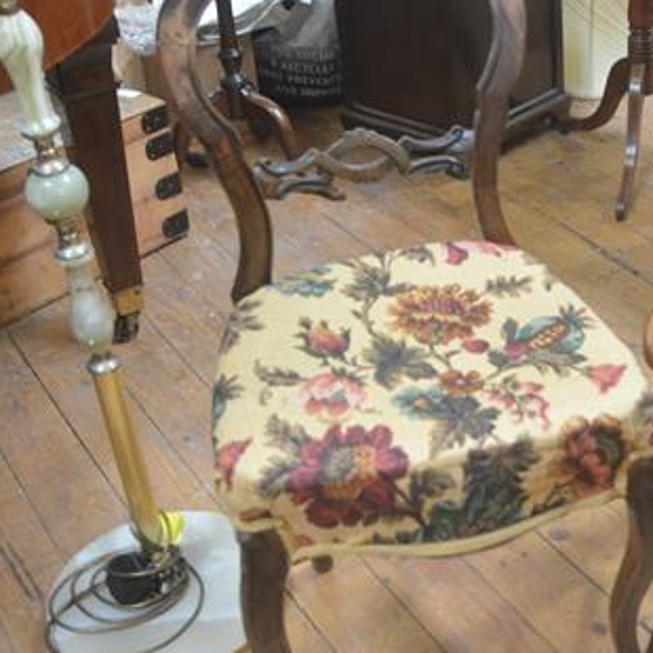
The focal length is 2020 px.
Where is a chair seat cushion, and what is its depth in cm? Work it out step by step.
Location: (424, 403)
Endpoints: (213, 416), (647, 386)
Size in pixels = √((647 - 213)² + (416 - 386)²) = 435 px
Real size ≈ 47.6 cm
Distance = focal length × real size / size in pixels = 2020 × 47.6 / 435 = 221.0 cm
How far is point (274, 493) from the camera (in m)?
2.119
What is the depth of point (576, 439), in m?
2.180
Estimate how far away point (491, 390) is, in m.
2.227
